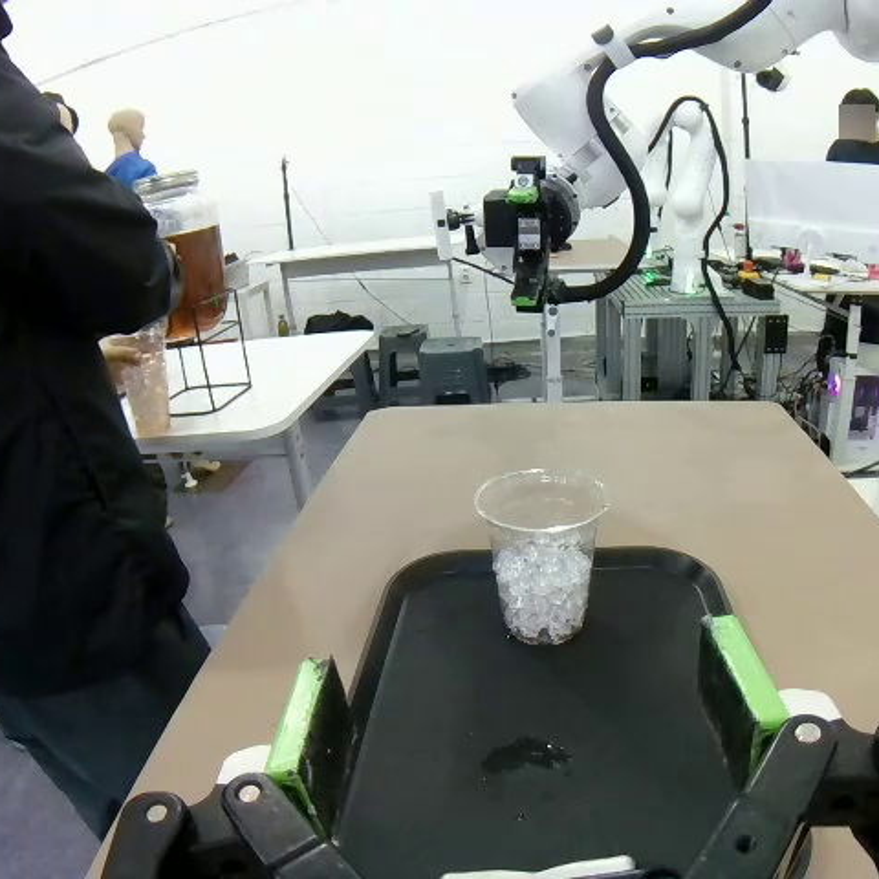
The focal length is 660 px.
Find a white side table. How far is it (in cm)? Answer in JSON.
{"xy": [266, 376], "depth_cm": 109.2}
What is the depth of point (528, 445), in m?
0.789
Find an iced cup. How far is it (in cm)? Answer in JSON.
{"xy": [542, 559], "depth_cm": 42.2}
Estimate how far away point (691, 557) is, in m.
0.530
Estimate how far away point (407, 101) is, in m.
3.487
